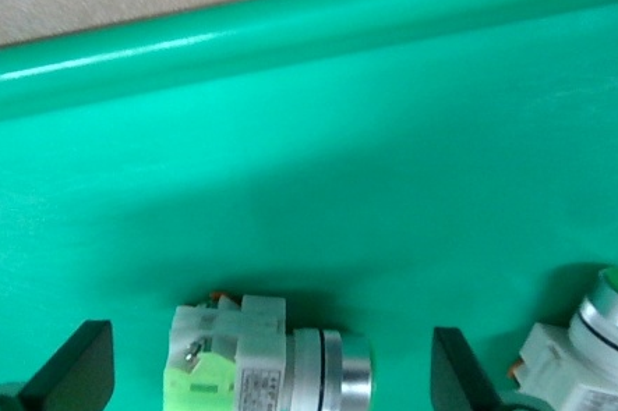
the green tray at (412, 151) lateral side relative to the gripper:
Right
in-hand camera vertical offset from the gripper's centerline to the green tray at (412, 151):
Up by 6.3 centimetres
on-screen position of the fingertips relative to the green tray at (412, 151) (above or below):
Below
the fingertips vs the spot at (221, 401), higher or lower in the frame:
Higher
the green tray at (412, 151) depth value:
16.3 centimetres
